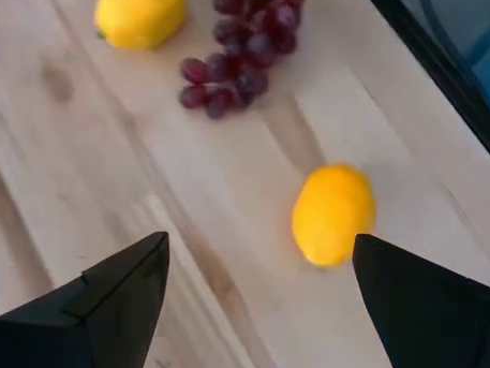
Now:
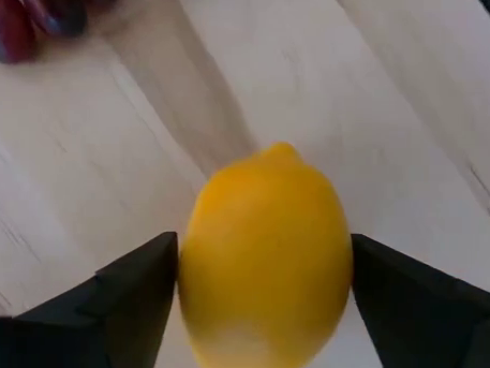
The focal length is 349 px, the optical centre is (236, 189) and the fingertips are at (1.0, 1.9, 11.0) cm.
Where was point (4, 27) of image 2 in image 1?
[220, 105]
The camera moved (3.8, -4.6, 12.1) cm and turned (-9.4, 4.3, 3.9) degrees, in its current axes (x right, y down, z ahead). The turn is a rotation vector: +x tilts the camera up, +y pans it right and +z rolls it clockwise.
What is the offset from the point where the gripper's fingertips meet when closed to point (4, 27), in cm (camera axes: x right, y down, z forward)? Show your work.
In image 1: (220, 105)
Lens distortion: small
Corrected for the turn = (220, 105) rotated by (9.4, -4.3, -3.9) degrees = (184, 43)
Parallax in x = 184 − 4 = 180 px
Pixels from centre = 184 − 236 = -52 px
Depth = (focal length × move right − pixels from centre × move ahead) ÷ parallax = (349 × 3.8 − (-52) × 12.1) ÷ 180 = (1326.2 − (-629.2)) ÷ 180 = 1955.4 ÷ 180 = 10.9 cm
Right of the camera ≈ -7.4 cm
Down from the camera ≈ -5.2 cm
Offset = (right, down, depth) − fingertips = (-7.4, -5.2, 10.9) − (1.0, 1.9, 11.0) = (-8.4, -7.1, -0.1) cm
Would closing now pinch that exact spot? no
